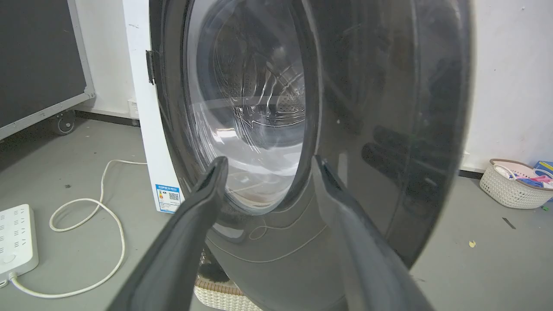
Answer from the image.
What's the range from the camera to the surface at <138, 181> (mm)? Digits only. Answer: 792
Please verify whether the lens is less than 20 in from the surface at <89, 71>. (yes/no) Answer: no
